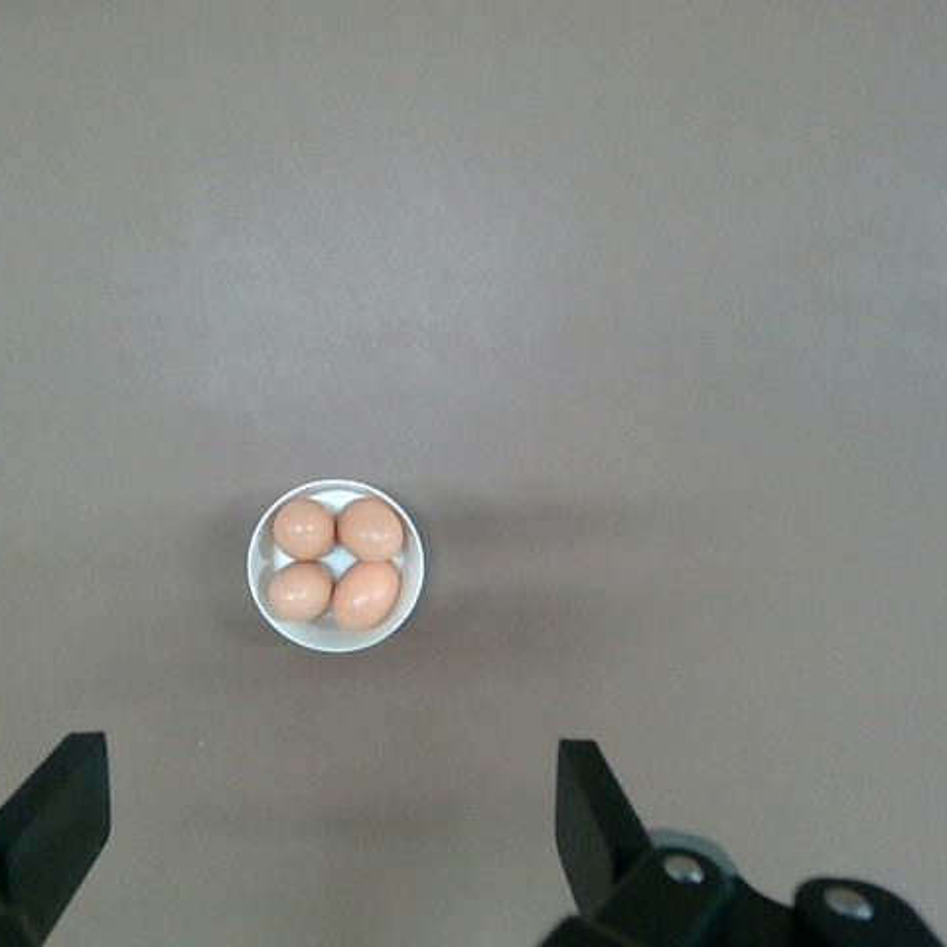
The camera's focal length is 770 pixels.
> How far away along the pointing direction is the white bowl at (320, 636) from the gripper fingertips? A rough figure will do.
About 0.36 metres.
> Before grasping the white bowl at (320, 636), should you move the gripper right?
No.
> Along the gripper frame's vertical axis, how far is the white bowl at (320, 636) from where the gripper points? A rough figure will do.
Down: 0.09 metres.
